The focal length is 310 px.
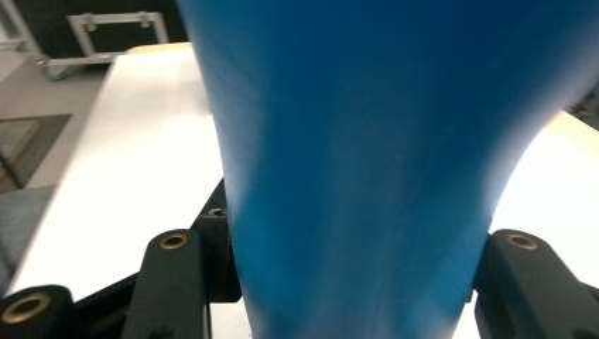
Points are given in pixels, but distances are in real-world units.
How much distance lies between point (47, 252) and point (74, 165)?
98 mm

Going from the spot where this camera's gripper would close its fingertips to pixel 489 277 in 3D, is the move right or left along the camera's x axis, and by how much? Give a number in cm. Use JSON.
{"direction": "right", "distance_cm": 3.5}

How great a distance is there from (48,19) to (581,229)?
2253 millimetres

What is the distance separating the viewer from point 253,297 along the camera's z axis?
7.3 cm

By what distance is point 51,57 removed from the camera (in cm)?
174.9

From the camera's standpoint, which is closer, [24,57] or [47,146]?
[47,146]

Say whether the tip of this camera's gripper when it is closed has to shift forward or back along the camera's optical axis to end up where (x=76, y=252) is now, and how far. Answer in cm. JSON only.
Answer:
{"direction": "forward", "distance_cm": 11.0}

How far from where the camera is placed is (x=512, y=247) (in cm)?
7.0

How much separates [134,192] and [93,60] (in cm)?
194.7

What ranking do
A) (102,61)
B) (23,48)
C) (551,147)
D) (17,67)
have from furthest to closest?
(23,48)
(17,67)
(102,61)
(551,147)

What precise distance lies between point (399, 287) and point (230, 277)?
41 mm

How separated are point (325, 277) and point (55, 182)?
4.900ft

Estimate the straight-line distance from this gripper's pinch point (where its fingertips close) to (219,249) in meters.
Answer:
0.046

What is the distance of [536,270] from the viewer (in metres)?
0.062

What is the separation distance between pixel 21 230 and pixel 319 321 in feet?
1.338

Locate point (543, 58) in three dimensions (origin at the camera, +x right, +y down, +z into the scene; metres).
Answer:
(0.031, -0.014, 0.038)

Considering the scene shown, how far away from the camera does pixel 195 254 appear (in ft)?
0.228

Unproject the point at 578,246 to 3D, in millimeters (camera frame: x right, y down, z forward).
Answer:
(214, 59, 233)

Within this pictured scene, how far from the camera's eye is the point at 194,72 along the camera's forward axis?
0.441 metres

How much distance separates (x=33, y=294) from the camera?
5.8 cm

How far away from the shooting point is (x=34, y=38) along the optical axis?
168.1 cm

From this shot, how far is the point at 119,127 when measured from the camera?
1.106 feet

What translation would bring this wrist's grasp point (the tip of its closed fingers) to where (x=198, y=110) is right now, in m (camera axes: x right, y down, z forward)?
(-0.128, -0.076, 0.253)

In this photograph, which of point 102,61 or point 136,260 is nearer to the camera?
point 136,260

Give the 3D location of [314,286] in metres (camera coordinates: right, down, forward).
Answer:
(0.003, 0.024, 0.062)

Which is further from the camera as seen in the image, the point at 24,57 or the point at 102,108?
the point at 24,57

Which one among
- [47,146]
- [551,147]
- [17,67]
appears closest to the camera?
[551,147]
